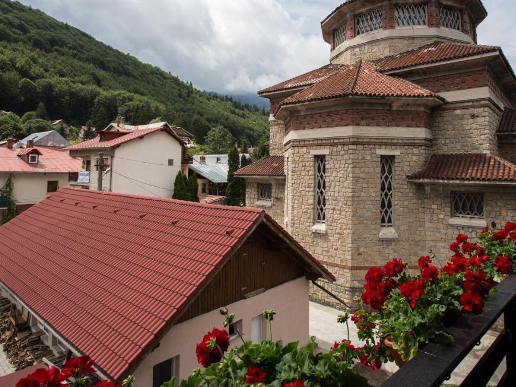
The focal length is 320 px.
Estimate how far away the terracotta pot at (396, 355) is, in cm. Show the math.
Edge pixels: (384, 340), (402, 365)
Physical size ≈ 17.2 cm
Size in the image = sqrt((402 - 384)^2 + (365 - 340)^2) = 31 px
Distance from the camera = focal length * physical size / size in the image = 320 * 17.2 / 31 = 177.5 cm
